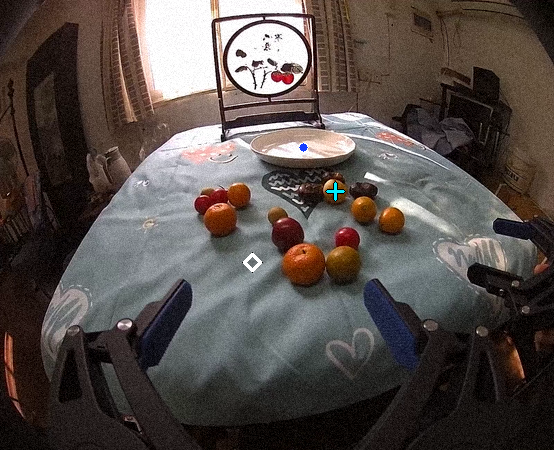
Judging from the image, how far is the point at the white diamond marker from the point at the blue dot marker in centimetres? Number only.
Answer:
38.4
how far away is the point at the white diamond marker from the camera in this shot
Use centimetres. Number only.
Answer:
24.4
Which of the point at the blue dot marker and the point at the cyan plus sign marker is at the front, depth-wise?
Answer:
point at the cyan plus sign marker
